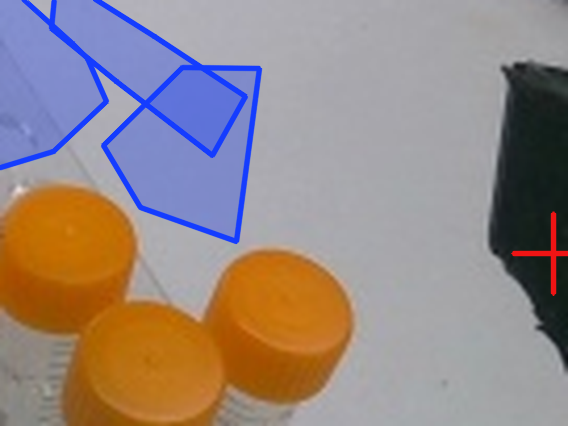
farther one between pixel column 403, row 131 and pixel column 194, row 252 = pixel column 403, row 131
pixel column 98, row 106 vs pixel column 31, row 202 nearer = pixel column 31, row 202
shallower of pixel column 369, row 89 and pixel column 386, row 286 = pixel column 386, row 286
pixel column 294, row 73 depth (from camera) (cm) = 40
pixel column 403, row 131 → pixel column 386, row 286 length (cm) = 9
